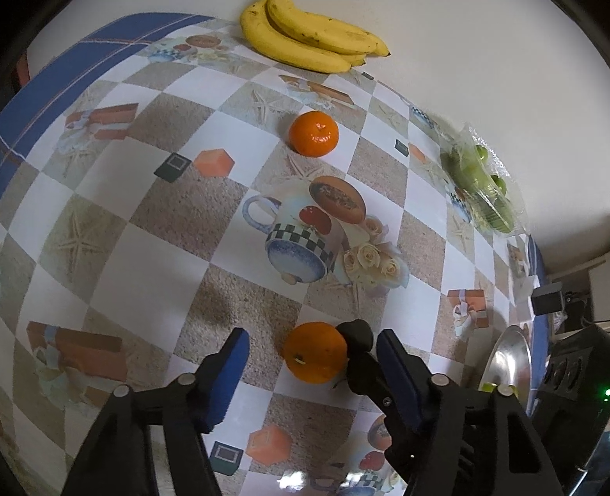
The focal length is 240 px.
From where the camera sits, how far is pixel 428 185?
25.4 cm

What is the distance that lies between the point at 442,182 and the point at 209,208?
280mm

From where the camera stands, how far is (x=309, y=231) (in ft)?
0.574

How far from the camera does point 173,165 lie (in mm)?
152

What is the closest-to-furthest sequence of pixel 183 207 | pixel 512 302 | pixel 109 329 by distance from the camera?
1. pixel 109 329
2. pixel 183 207
3. pixel 512 302

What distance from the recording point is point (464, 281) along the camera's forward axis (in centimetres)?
23.0

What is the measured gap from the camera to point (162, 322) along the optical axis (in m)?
0.120

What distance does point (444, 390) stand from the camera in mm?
60

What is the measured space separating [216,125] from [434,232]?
0.774ft

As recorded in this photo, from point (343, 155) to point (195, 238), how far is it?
151mm

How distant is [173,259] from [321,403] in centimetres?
13.6

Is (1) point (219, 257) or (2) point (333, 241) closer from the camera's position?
(1) point (219, 257)

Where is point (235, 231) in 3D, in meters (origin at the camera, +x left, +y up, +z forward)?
(0.046, 0.011, 0.155)

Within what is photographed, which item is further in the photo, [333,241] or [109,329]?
[333,241]

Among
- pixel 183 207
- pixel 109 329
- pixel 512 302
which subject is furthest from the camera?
pixel 512 302

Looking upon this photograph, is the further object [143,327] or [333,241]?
[333,241]

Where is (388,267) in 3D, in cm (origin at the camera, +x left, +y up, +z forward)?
(-7.0, -1.6, 19.2)

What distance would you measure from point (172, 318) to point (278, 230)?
9.2 centimetres

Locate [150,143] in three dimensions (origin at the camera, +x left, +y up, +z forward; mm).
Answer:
(123, 86, 150)

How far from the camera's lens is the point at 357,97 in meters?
0.267

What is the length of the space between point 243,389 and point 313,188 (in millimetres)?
155

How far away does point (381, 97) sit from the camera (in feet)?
0.969

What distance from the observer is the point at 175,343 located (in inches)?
4.69
